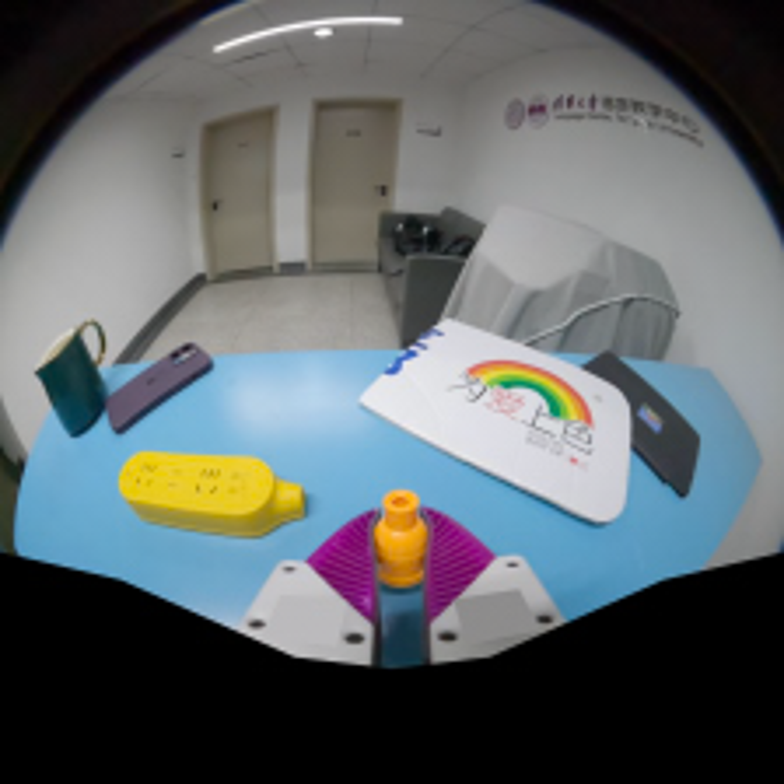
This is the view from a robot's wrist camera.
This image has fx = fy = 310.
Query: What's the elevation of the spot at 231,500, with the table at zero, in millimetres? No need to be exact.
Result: Its height is 33 mm.
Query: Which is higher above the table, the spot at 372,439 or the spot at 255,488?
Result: The spot at 255,488 is higher.
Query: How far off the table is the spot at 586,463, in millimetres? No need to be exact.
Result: Its height is 17 mm.
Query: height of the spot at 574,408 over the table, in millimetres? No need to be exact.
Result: Its height is 18 mm.
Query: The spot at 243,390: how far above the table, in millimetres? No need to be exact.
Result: It's 0 mm up.
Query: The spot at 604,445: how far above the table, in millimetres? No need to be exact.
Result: Its height is 19 mm.
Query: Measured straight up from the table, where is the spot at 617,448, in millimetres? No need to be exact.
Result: Its height is 20 mm.
